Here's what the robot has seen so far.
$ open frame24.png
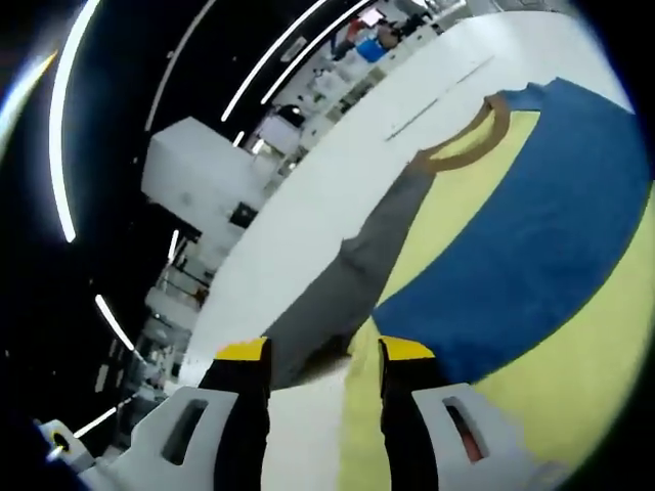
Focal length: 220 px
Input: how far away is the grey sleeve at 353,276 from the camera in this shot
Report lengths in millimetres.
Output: approximately 216 millimetres
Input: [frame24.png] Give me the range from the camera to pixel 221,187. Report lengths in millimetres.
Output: approximately 2528 millimetres
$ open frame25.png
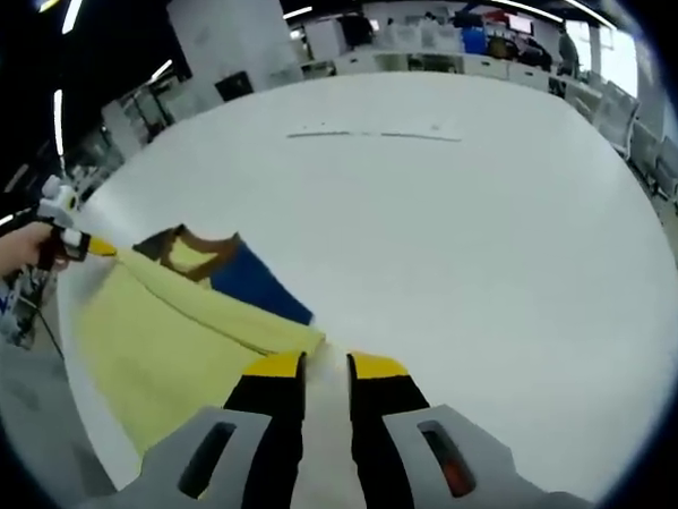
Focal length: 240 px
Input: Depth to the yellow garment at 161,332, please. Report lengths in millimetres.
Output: approximately 169 millimetres
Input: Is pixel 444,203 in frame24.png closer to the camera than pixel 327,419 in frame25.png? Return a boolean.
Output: false
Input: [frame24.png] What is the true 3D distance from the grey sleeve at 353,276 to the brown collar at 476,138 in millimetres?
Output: approximately 192 millimetres
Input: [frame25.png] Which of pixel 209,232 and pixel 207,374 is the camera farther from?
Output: pixel 209,232
